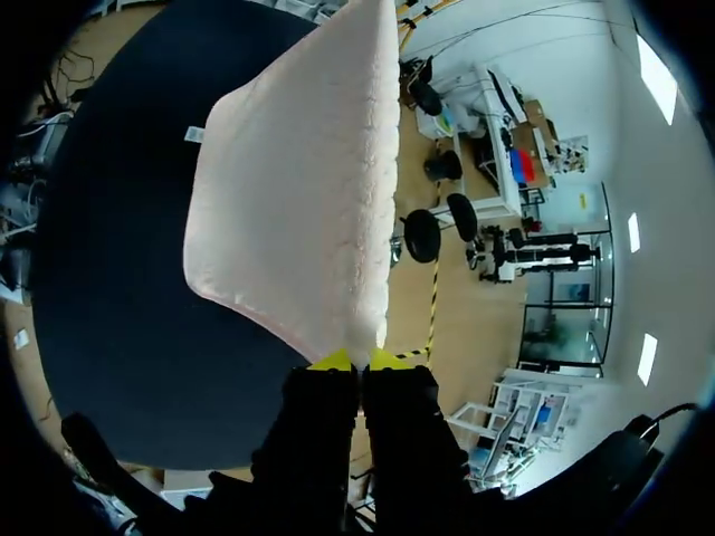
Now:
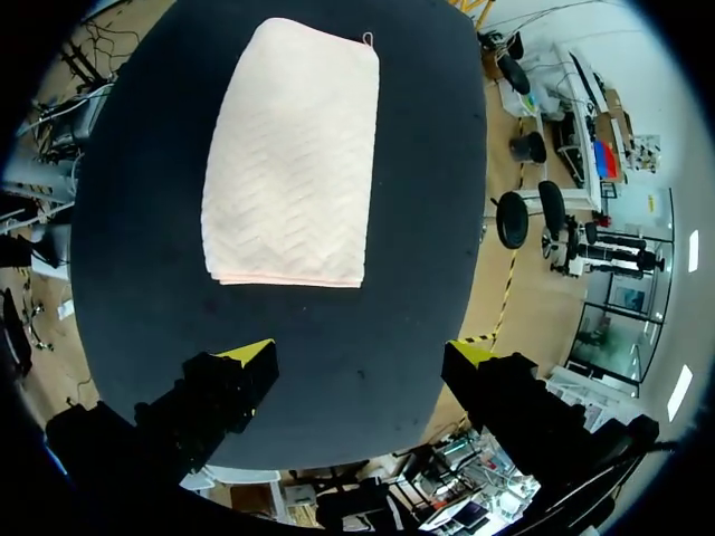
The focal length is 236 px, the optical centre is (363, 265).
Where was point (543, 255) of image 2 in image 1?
[469, 267]
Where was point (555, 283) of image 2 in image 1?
[488, 291]
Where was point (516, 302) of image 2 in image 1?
[446, 314]
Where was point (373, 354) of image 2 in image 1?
[253, 350]
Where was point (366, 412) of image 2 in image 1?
[262, 408]
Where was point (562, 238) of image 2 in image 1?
[488, 248]
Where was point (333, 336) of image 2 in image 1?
[216, 332]
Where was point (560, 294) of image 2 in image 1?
[495, 301]
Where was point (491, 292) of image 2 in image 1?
[416, 308]
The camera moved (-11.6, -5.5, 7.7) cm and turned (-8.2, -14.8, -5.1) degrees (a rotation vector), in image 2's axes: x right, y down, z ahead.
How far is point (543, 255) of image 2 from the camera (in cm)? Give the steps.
Same point in image 1: (469, 267)
Lens distortion: too large to triangulate
Depth ≈ 179.7 cm
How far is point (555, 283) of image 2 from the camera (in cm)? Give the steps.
Same point in image 1: (488, 291)
Lens distortion: too large to triangulate
Depth ≈ 201.5 cm
